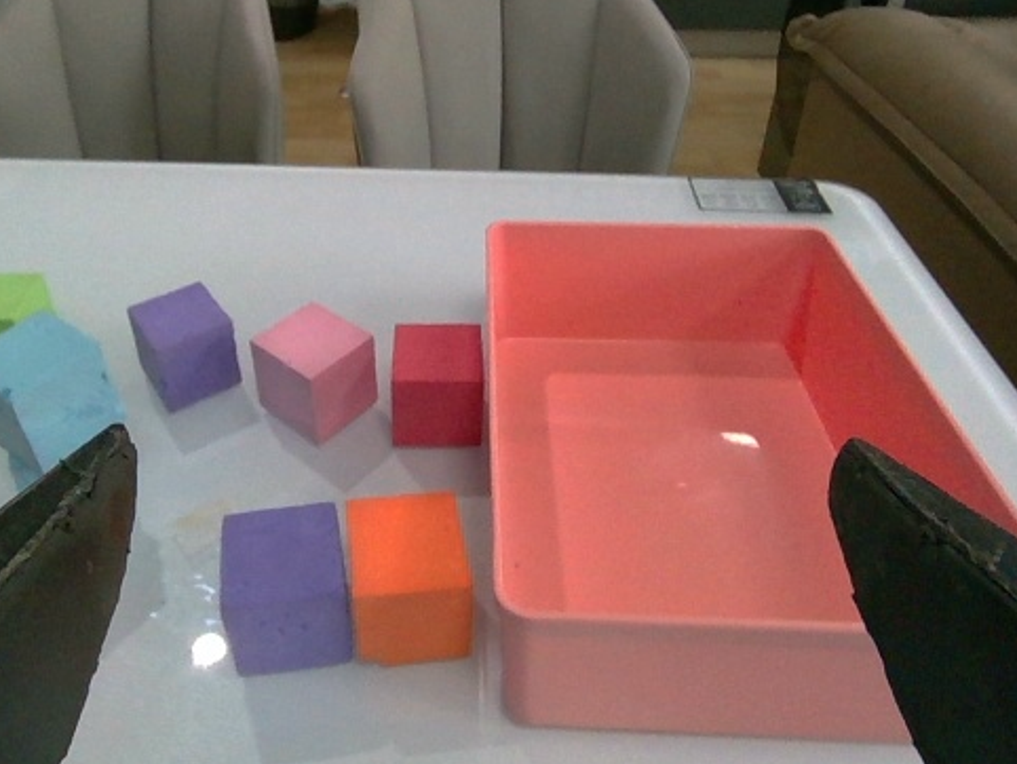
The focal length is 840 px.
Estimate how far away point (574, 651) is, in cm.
36.3
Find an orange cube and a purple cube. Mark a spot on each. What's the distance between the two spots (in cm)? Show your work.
Orange cube: pixel (406, 543), depth ≈ 43.0 cm
Purple cube: pixel (283, 579), depth ≈ 41.1 cm
Offset in the image plane ≈ 6.1 cm
Depth offset = 43.0 - 41.1 = 1.9 cm
Distance = √(offset in the image plane² + depth offset²) = √(6.1² + 1.9²) = 6.4 cm
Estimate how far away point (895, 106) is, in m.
1.314
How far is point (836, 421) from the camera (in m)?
0.560
